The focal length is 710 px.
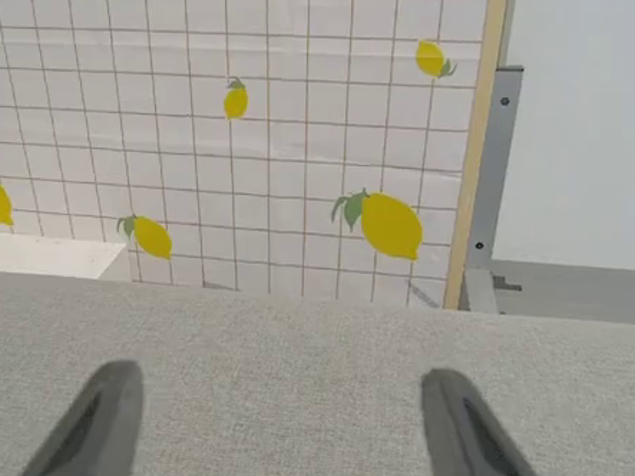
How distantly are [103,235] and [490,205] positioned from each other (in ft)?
1.850

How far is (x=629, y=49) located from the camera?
0.984 m

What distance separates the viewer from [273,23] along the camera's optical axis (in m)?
0.848

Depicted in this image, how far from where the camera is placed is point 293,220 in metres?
0.946

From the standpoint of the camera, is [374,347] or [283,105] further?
[283,105]

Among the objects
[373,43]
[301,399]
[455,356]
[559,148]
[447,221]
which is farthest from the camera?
[559,148]

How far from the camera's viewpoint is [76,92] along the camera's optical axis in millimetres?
911

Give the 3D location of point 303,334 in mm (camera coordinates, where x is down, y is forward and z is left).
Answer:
(56, 409, 7)

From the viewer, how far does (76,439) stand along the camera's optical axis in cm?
9.1

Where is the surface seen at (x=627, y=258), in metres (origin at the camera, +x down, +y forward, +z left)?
(0.034, 1.106, -0.464)

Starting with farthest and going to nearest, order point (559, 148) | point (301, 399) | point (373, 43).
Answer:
point (559, 148)
point (373, 43)
point (301, 399)

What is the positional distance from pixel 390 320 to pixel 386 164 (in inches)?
19.34

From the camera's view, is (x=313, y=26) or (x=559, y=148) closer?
(x=313, y=26)

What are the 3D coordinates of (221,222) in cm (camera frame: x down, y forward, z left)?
(-2.0, 96.2, 12.8)

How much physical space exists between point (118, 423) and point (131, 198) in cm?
90.2

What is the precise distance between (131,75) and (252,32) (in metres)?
0.165

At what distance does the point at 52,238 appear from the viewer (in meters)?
1.007

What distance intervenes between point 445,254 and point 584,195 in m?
0.270

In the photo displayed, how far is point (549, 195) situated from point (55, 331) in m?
0.849

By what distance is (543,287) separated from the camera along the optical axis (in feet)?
3.758

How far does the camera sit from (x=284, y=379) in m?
0.364

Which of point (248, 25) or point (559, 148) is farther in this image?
point (559, 148)

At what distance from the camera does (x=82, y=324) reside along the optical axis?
0.406 m
